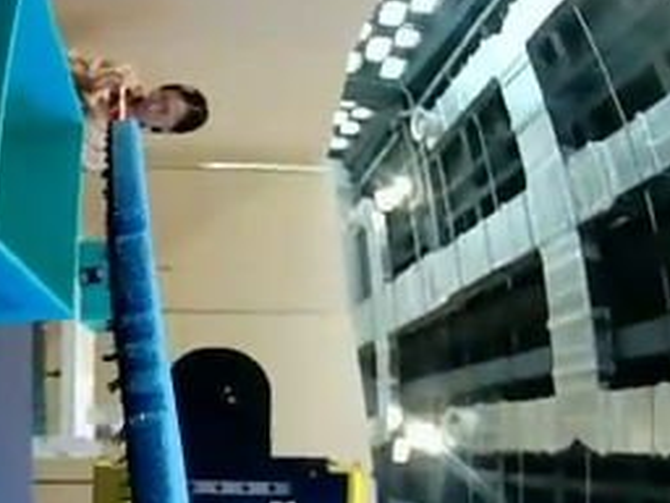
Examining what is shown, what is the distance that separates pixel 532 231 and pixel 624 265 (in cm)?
99.2

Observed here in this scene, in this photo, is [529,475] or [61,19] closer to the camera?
[61,19]

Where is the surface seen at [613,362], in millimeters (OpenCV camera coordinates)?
(2647, 808, 4669)

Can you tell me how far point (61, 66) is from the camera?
0.60m

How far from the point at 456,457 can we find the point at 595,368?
2.38 m

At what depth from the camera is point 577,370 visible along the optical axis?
4.74 metres

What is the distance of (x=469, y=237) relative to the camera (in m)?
6.20

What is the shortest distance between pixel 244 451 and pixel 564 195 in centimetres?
526.3

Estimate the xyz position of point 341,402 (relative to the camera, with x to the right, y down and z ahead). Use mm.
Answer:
(36, 662, 2409)

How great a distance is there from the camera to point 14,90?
617 millimetres

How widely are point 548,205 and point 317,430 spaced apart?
3831 mm

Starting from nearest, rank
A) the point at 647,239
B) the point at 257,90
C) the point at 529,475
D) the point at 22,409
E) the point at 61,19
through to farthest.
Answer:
the point at 22,409 → the point at 61,19 → the point at 257,90 → the point at 647,239 → the point at 529,475

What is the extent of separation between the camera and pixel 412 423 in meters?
6.92

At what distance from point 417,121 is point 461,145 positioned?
84.0 centimetres

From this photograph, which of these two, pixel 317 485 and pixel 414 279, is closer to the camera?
pixel 317 485

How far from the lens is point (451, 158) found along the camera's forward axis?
6.74 meters

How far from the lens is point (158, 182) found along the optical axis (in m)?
2.73

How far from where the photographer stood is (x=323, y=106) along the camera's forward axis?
279.7 centimetres

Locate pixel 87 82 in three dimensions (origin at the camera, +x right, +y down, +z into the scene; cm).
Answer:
(-80.2, -63.8, 175.4)

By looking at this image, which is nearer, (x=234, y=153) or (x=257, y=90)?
(x=257, y=90)

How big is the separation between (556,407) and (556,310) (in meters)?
0.90

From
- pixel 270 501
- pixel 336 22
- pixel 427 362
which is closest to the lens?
pixel 270 501

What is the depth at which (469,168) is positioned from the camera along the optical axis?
646.0 cm
